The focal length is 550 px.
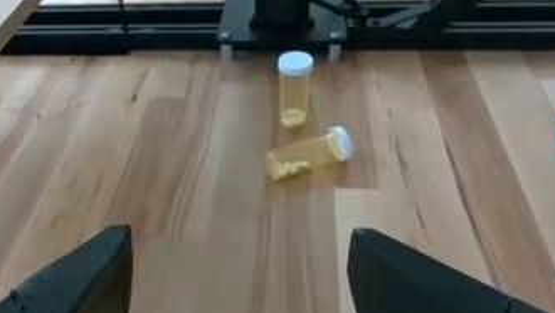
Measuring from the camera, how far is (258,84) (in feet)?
1.657

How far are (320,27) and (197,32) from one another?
0.121m

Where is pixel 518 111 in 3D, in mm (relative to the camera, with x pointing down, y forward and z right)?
(-36, 475, 194)

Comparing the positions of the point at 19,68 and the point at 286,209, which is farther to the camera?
the point at 19,68

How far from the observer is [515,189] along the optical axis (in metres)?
0.404

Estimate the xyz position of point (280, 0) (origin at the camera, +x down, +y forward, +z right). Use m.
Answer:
(-0.150, 0.530, 0.001)

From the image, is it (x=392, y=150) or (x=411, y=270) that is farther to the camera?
(x=392, y=150)

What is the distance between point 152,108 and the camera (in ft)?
1.566

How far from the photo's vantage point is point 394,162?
425 mm

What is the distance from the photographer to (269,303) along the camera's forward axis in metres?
0.326

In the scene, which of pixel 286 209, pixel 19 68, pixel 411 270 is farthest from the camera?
pixel 19 68

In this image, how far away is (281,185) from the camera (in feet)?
1.326

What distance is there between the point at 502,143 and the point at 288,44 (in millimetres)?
209

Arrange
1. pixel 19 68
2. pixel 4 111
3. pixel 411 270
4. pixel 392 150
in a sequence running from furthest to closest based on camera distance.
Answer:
1. pixel 19 68
2. pixel 4 111
3. pixel 392 150
4. pixel 411 270

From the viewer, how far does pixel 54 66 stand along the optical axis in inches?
21.06

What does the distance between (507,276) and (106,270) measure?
0.316 metres

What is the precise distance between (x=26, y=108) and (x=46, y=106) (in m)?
0.019

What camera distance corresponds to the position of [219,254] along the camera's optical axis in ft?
1.160

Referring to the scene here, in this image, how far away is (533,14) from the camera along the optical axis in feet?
1.881

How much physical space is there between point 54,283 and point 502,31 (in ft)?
1.775

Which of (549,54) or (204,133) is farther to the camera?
(549,54)

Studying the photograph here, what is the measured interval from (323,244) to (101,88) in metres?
0.272

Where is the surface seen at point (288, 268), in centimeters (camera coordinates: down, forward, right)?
(7.0, 34.7, 0.6)
